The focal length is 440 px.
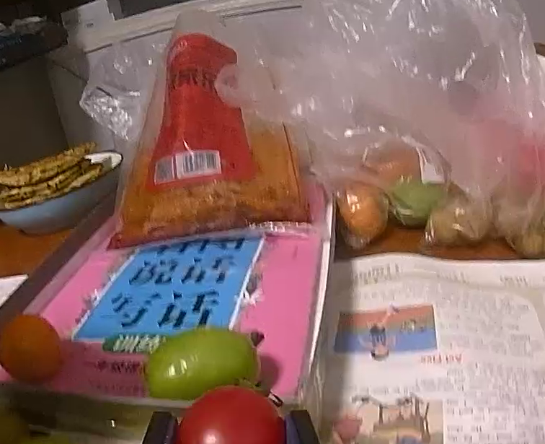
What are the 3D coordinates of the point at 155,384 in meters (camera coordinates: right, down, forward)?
(-0.052, 0.072, 0.183)

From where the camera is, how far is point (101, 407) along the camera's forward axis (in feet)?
0.60

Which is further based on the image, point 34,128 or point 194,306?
point 34,128

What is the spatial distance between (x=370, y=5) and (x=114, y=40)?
1224mm

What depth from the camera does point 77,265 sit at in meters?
0.37

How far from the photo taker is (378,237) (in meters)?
0.37

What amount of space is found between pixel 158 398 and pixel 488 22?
31.7 cm

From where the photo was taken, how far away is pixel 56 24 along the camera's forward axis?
3.698 ft

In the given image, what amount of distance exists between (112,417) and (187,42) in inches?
13.76

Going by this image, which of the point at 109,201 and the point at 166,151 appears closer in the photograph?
the point at 166,151

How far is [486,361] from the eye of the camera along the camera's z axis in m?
0.22

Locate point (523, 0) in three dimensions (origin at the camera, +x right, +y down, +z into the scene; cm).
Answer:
(76.6, -71.6, 107.7)

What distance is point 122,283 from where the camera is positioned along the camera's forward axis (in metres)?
0.33

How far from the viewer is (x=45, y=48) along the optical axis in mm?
1087

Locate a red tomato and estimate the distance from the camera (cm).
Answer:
(229,439), 9.9 cm

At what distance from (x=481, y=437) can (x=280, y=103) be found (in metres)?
0.28

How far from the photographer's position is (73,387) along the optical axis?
229 millimetres

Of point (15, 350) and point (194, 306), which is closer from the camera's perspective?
point (15, 350)
